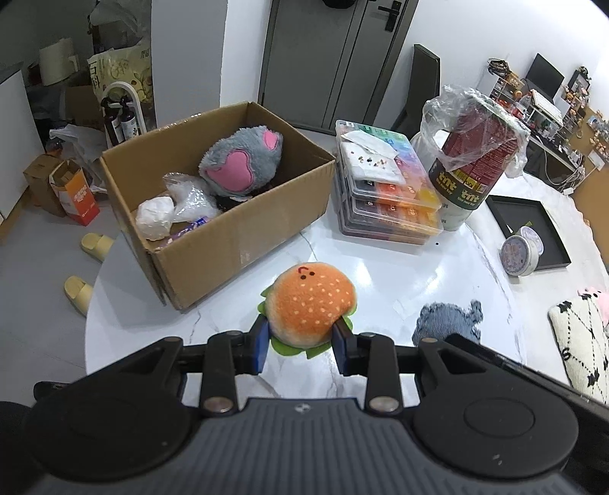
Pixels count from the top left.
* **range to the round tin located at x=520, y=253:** 703 millimeters
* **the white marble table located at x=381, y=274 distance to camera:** 325 millimeters
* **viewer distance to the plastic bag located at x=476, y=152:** 275 millimeters
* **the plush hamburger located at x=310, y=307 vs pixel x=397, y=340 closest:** the plush hamburger located at x=310, y=307
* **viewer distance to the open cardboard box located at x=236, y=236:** 229 millimeters
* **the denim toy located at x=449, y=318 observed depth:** 177 millimeters
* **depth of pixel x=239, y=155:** 276 millimeters
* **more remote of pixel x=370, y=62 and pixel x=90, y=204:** pixel x=370, y=62
